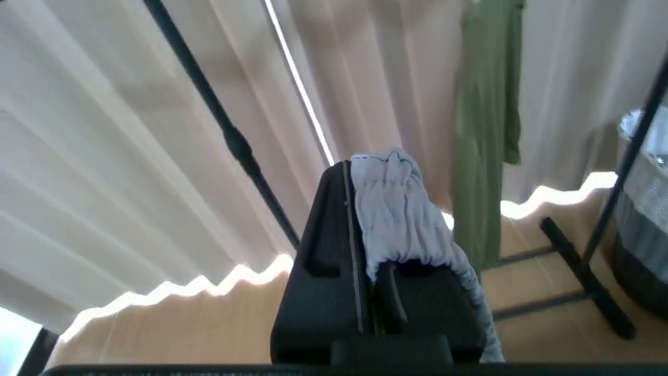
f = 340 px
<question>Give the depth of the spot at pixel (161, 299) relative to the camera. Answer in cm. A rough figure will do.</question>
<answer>Around 139 cm.</answer>
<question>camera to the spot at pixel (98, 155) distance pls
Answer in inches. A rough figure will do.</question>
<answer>Around 36 in.</answer>
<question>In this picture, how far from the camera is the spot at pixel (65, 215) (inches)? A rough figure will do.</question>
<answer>Around 41 in.</answer>
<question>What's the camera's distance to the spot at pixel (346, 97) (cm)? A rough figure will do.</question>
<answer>Around 89 cm.</answer>
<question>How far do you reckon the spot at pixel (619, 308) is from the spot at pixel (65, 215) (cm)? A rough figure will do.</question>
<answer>Around 163 cm.</answer>
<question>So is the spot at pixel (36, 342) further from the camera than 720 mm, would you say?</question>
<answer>Yes.</answer>
